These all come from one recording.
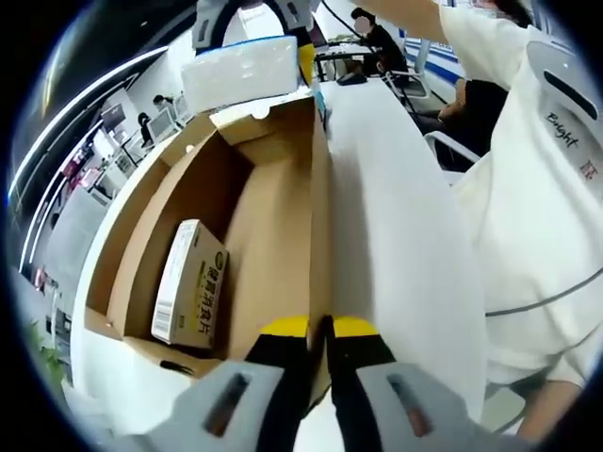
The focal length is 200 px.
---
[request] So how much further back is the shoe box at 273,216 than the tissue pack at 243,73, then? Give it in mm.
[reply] 129 millimeters
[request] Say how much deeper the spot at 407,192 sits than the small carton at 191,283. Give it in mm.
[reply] 68 millimeters
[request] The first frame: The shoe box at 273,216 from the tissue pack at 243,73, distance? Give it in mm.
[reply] 162 millimeters
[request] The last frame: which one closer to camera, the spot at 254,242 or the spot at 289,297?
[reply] The spot at 289,297
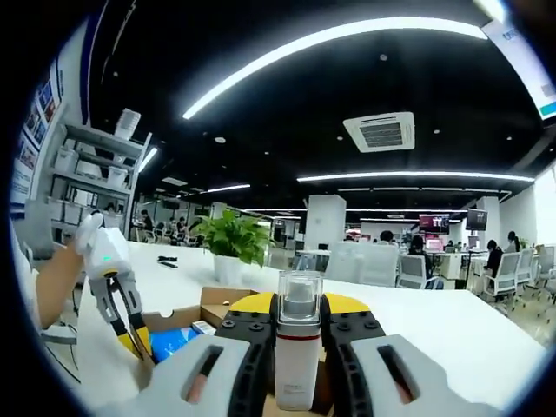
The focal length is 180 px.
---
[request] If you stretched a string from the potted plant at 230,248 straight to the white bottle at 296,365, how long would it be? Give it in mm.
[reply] 726 millimeters
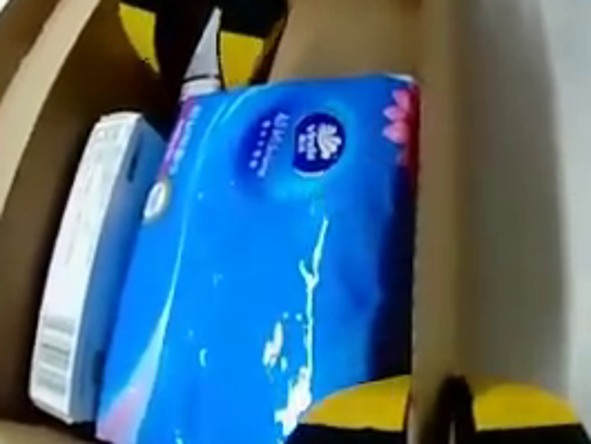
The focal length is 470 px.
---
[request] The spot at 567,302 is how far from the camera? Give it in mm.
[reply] 147 millimeters
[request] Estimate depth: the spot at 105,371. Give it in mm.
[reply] 152 millimeters
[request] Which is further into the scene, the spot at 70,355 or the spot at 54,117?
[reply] The spot at 54,117
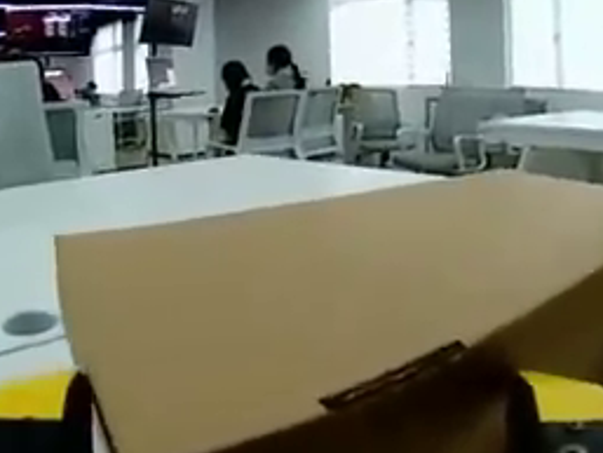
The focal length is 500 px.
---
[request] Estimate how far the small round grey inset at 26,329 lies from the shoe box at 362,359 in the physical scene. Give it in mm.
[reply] 281 millimeters
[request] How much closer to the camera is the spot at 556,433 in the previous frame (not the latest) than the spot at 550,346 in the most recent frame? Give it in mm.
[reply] 64 millimeters
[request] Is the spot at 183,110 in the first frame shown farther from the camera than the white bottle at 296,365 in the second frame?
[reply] Yes
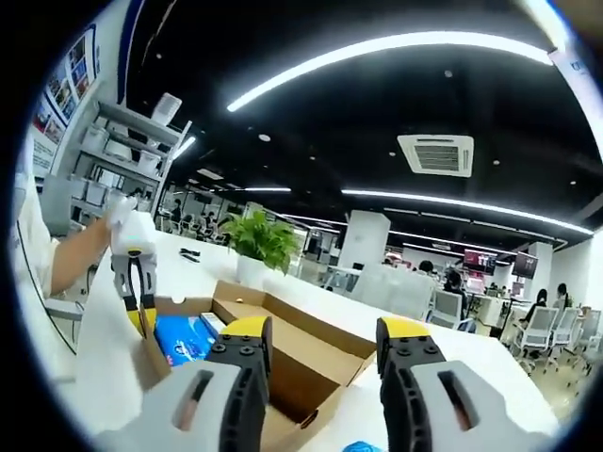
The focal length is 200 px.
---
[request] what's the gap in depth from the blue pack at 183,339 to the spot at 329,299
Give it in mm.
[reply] 825 millimeters
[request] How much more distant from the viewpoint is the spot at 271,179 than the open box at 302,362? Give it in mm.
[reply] 4659 millimeters
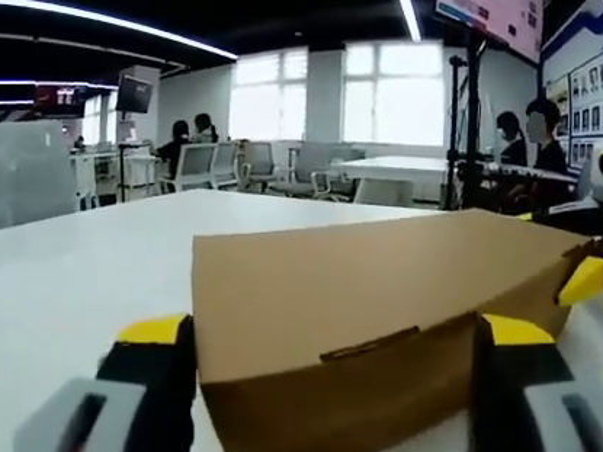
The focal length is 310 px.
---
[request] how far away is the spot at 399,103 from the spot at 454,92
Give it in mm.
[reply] 3246 millimeters
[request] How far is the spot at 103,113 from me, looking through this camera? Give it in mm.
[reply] 4774 millimeters
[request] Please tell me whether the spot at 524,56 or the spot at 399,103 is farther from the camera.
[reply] The spot at 399,103
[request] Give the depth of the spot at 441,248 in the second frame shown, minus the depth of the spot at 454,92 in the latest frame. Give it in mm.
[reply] 909 millimeters
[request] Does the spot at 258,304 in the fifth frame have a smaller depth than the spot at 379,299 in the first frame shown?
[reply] No
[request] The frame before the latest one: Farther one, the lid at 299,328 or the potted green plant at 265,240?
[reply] The potted green plant
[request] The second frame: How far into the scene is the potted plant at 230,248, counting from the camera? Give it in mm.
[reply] 756 millimeters
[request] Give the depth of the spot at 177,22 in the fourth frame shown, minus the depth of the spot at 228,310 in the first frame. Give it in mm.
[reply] 3104 millimeters
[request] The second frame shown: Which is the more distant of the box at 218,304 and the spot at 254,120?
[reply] The spot at 254,120
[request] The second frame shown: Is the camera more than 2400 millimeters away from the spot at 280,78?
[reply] No
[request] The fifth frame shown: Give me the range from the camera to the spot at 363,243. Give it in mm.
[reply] 5188 millimeters
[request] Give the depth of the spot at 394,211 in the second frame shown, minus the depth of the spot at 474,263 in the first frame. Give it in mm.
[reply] 4626 millimeters
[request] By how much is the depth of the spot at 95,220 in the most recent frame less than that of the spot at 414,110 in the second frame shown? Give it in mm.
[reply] 1174 millimeters
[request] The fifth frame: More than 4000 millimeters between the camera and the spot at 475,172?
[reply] No
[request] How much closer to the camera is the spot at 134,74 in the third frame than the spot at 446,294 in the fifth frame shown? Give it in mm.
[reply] 1712 millimeters
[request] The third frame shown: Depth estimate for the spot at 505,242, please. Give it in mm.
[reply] 166 millimeters
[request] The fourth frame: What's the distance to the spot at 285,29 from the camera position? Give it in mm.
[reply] 5796 millimeters
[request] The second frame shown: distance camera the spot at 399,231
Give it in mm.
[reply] 4608 millimeters
